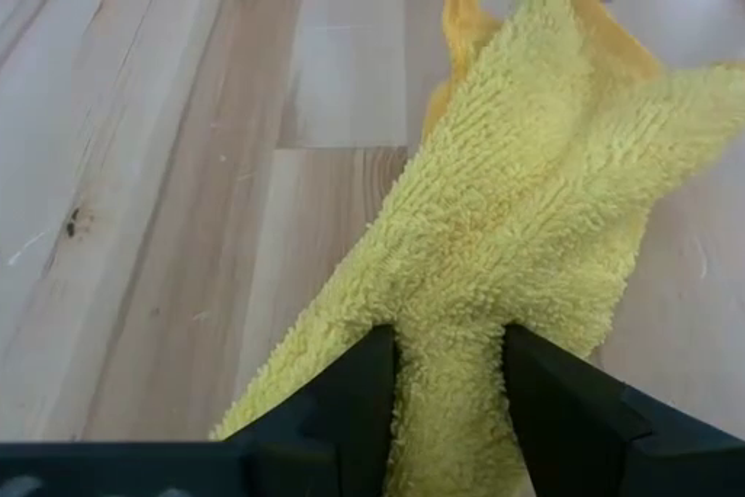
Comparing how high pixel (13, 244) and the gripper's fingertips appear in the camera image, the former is higher.
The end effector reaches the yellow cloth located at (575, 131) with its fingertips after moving 1.4 in to the right, 1.8 in up and 1.1 in forward.
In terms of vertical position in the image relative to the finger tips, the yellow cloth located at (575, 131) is further up.
